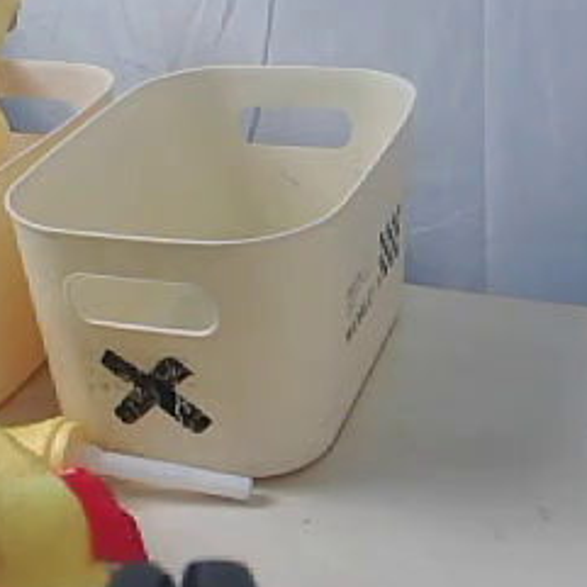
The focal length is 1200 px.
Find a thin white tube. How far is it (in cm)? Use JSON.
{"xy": [171, 481], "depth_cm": 61.9}
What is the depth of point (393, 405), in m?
0.669
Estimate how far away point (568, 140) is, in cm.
81.9
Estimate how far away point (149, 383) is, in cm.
60.2
